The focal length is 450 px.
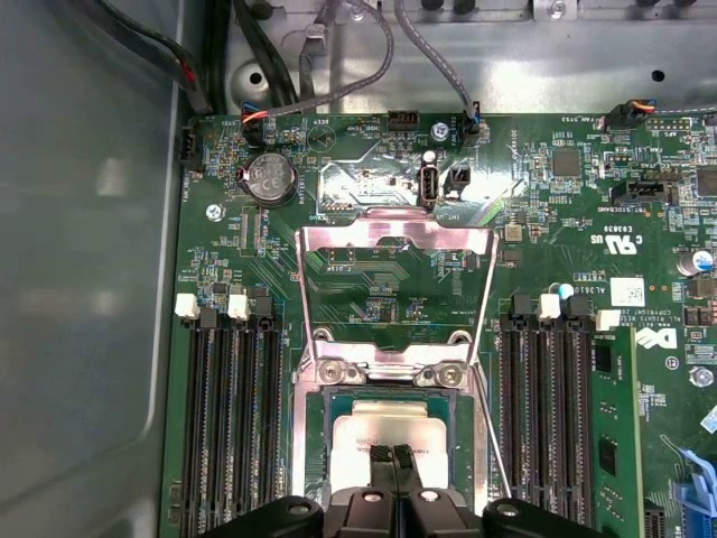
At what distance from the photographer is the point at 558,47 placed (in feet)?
0.664

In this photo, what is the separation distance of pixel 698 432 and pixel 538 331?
2.85 inches

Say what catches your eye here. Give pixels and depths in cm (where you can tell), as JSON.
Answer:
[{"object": "cpu cover", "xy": [391, 229]}, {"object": "thin metal lever rod", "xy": [494, 444], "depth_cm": 15.0}, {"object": "green motherboard", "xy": [559, 203], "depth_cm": 18.1}]

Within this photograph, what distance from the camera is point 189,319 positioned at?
0.169m

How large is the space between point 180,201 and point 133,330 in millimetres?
59

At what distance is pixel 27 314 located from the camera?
4.41 inches

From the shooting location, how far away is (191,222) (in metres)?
0.188

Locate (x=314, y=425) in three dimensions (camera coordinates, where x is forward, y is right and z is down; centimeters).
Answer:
(17.4, -1.7, 5.9)

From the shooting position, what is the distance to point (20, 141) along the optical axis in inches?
4.33

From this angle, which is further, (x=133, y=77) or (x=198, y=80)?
(x=198, y=80)

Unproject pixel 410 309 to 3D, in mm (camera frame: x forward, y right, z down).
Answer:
(179, 21, 14)

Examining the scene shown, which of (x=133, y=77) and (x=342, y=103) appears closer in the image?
(x=133, y=77)

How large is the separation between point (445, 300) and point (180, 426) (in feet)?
0.384

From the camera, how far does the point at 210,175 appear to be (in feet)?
0.624

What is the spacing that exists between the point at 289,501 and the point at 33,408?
0.241 feet

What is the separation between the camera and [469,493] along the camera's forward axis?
0.553 ft

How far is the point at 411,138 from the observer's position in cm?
18.7

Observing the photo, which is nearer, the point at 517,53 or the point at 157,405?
the point at 157,405
